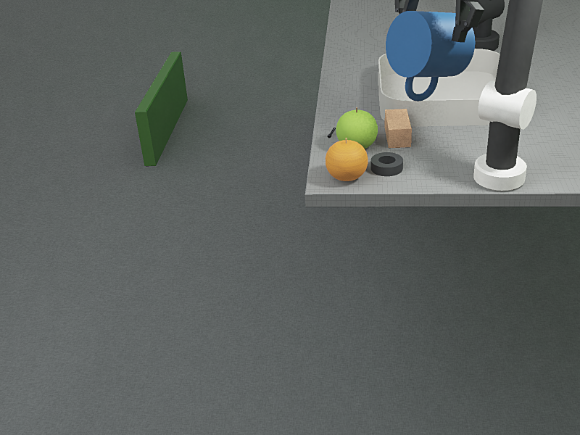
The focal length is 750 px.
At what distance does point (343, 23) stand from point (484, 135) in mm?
783

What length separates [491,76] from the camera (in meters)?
1.760

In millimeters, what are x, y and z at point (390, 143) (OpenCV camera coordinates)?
(200, -148, 1486)

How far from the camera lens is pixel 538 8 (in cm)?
119.6

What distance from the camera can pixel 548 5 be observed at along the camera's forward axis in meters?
2.182

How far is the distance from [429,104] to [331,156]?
30.3 centimetres

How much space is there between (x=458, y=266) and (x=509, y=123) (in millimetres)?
1400

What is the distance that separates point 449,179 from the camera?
137.8 centimetres

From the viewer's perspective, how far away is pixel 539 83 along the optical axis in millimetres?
1720

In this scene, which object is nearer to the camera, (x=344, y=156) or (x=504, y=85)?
(x=504, y=85)

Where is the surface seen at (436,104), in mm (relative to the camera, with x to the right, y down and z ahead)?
(302, -234, 1537)

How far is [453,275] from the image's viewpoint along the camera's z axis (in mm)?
2572

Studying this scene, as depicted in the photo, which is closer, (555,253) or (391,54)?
(391,54)

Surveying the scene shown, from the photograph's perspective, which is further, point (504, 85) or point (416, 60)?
point (504, 85)

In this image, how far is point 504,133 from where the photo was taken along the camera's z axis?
1.288m

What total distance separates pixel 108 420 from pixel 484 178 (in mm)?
1320

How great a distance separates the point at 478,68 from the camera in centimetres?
178.4
